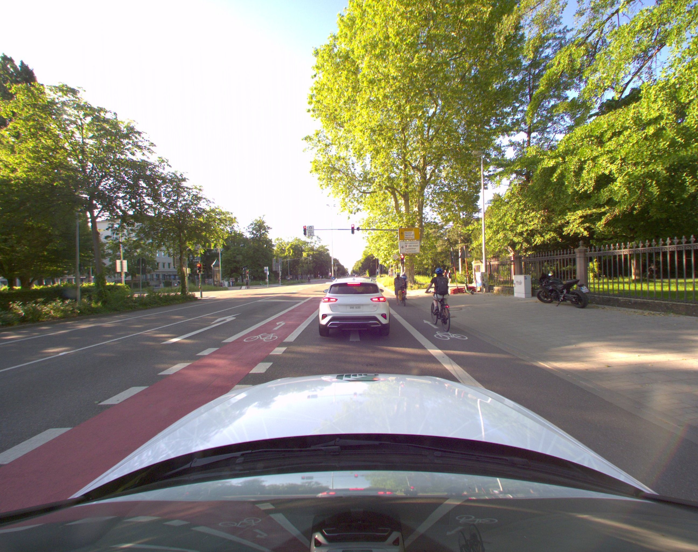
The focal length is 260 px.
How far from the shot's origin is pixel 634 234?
67.2 feet

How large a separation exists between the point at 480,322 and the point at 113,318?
15083 millimetres

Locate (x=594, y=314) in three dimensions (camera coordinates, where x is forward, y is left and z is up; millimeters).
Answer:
(7510, -6934, -1134)

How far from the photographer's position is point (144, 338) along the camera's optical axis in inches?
265

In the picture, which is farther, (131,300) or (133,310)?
(131,300)

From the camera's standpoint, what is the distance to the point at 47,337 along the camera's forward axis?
7.78 meters

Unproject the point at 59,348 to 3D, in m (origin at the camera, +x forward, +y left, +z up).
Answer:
(6.11, 6.89, -1.70)

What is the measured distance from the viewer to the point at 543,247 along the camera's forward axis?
31.3m

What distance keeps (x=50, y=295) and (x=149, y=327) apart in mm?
14879

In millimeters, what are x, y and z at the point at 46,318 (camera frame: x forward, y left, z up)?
(11105, 13077, -1834)

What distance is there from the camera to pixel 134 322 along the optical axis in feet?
32.7

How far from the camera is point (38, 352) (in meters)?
5.79

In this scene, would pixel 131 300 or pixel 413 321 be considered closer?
pixel 413 321

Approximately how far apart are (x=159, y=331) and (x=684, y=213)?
3096 cm

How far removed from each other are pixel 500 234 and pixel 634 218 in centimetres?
1266

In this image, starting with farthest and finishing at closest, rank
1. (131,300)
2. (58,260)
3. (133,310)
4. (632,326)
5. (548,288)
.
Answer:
(58,260), (131,300), (133,310), (548,288), (632,326)

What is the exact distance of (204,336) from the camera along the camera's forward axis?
686cm

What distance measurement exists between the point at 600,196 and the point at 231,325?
1178 centimetres

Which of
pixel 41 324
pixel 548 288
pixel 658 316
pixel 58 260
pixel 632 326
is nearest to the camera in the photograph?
pixel 632 326

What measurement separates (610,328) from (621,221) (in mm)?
20743

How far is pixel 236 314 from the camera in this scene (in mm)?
10768

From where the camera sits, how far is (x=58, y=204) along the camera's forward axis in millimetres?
12324

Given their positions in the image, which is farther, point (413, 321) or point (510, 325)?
point (413, 321)
